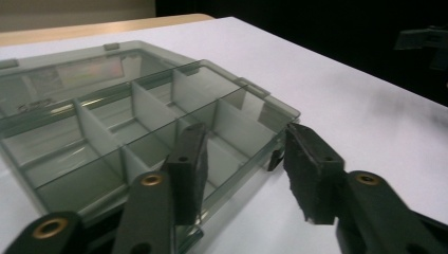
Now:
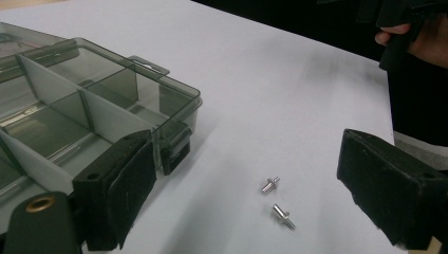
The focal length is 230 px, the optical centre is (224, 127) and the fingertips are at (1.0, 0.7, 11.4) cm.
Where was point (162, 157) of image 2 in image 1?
[272, 156]
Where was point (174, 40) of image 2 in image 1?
[258, 66]
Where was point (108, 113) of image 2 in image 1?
[234, 118]
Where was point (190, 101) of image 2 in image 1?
[290, 118]
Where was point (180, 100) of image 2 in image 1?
[279, 116]
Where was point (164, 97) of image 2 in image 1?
[265, 113]
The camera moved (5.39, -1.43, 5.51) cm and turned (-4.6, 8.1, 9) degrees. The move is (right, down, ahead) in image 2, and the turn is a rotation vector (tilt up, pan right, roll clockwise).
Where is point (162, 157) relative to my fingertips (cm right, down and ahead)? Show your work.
Match in image 1: (272, 156)
Lens distortion: small
With the camera's turn undone = (272, 156) rotated by (4.6, -8.1, -9) degrees = (241, 132)
Parallax in x = 241 − 162 = 79 px
Pixels from centre = 241 − 224 = 17 px
Depth = (focal length × move right − pixels from centre × move ahead) / parallax = (230 × 5.39 − 17 × 5.51) / 79 = (1239.7 − 93.67) / 79 = 1146.03 / 79 = 14.5 cm
Right of the camera = (x − centre x) × depth / focal length = (162 − 224) × 14.5 / 230 = -3.9 cm
Down from the camera = (y − centre y) × depth / focal length = (157 − 127) × 14.5 / 230 = 1.9 cm
Offset = (right, down, depth) − fingertips = (-3.9, 1.9, 14.5) − (1.0, 0.7, 11.4) = (-4.9, 1.2, 3.1) cm
Between the fingers? no
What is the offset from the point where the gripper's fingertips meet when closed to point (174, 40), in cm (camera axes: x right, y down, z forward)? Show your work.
Match in image 1: (258, 66)
Lens distortion: small
With the camera's turn undone = (258, 66) rotated by (4.6, -8.1, -9) degrees = (214, 44)
Parallax in x = 214 − 174 = 40 px
Pixels from centre = 214 − 224 = -10 px
Depth = (focal length × move right − pixels from centre × move ahead) / parallax = (230 × 5.39 − (-10) × 5.51) / 40 = (1239.7 − (-55.1)) / 40 = 1294.8 / 40 = 32.4 cm
Right of the camera = (x − centre x) × depth / focal length = (174 − 224) × 32.4 / 230 = -7.0 cm
Down from the camera = (y − centre y) × depth / focal length = (40 − 127) × 32.4 / 230 = -12.3 cm
Offset = (right, down, depth) − fingertips = (-7.0, -12.3, 32.4) − (1.0, 0.7, 11.4) = (-8.0, -13.0, 21.0) cm
Between the fingers? no
